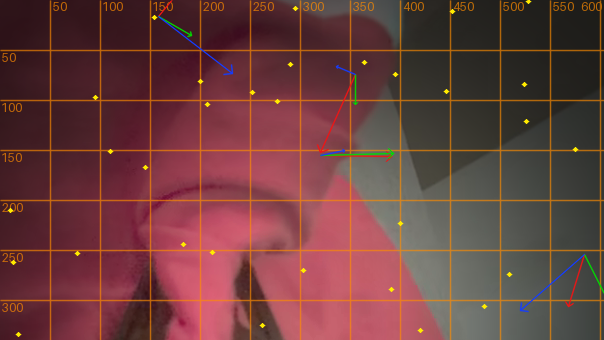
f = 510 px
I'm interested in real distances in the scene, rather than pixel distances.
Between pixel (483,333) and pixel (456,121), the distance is 8.8 in.
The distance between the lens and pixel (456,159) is 23.5 in.
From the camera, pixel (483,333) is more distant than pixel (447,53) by 5.6 in.
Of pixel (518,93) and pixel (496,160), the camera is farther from pixel (496,160).
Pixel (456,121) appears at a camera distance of 20.6 in.
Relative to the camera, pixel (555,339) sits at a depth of 20.4 in.
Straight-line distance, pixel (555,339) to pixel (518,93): 9.1 in.
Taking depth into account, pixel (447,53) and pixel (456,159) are 7.6 in apart.
